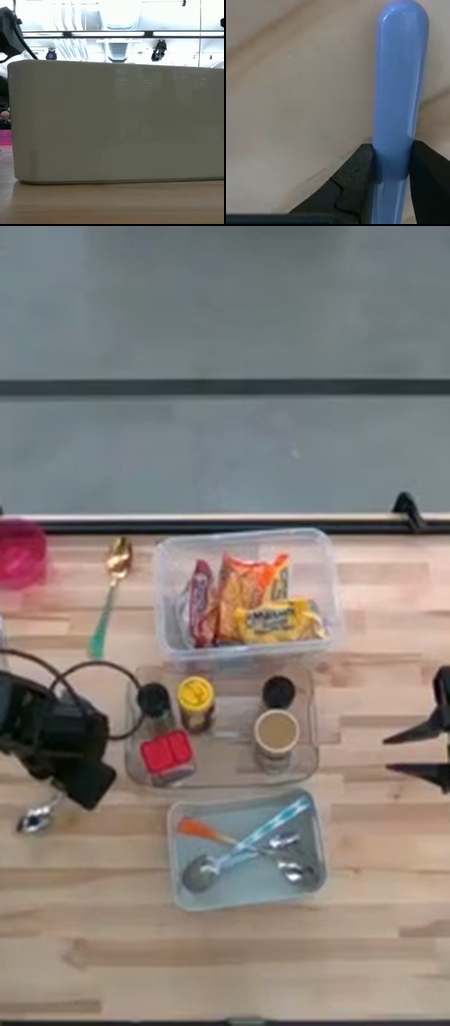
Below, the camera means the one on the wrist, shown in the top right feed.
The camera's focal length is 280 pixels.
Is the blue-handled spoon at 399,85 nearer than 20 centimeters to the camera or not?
Yes
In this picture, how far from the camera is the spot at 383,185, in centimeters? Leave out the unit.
9.4
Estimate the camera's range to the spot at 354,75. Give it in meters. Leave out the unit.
0.099
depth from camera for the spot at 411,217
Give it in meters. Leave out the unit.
0.125
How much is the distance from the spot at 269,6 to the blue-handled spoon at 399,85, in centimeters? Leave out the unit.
4.8
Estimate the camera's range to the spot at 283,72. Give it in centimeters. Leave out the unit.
9.6
